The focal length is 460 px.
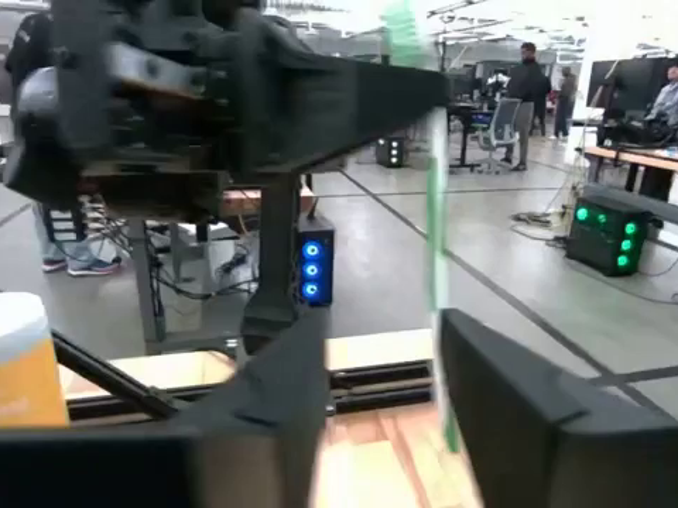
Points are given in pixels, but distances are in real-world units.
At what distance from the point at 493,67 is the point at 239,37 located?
6.195 meters

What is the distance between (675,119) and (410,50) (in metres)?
4.056

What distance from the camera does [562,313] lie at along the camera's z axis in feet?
8.910

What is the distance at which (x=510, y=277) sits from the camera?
3.230 metres

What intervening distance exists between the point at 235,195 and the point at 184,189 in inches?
59.64

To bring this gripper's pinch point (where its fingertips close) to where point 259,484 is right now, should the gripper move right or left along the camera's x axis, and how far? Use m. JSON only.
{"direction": "left", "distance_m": 0.021}

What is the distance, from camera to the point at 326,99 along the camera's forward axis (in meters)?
0.182

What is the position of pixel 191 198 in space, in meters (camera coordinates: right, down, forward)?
(-0.094, -0.036, 0.293)

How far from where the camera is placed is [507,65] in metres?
5.487

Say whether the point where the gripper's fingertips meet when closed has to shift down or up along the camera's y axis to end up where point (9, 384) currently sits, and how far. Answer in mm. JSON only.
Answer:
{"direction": "down", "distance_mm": 99}

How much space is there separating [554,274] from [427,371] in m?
2.971

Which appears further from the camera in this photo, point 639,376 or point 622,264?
point 622,264

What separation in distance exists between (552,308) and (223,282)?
2002 millimetres

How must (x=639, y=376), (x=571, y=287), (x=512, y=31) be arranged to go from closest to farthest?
(x=639, y=376) → (x=571, y=287) → (x=512, y=31)

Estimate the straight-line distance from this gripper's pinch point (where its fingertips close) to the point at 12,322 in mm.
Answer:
436

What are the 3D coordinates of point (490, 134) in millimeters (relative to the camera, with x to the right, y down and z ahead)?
(1964, -1544, 5851)

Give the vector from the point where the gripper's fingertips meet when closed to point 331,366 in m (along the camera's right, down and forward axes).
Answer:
(-0.024, 0.153, 0.590)

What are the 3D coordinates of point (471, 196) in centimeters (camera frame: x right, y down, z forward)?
(155.8, -67.6, 535.5)

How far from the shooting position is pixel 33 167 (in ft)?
0.761

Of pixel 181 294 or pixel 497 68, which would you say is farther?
pixel 497 68

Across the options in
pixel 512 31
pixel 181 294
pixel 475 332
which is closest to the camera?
pixel 475 332

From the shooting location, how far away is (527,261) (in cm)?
348.8

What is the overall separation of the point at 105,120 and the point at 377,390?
57.0 centimetres

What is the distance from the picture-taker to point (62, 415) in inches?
18.63

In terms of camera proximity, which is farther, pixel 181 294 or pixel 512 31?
pixel 512 31

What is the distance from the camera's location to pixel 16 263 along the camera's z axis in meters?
3.285

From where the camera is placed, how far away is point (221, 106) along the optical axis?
0.177m
